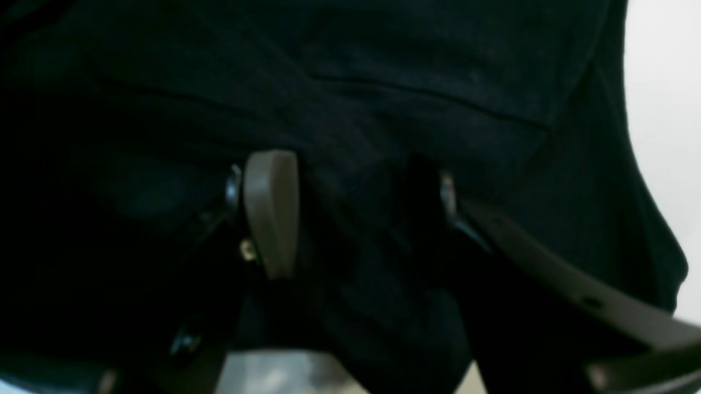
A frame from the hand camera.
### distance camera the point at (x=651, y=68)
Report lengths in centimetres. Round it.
12cm.

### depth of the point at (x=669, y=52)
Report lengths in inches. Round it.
5in.

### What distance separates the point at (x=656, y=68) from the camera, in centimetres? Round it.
12cm.

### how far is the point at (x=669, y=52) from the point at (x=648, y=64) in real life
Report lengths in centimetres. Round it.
1cm.

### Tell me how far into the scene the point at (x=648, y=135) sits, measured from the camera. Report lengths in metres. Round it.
0.13m.

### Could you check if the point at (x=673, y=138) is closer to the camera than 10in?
Yes.

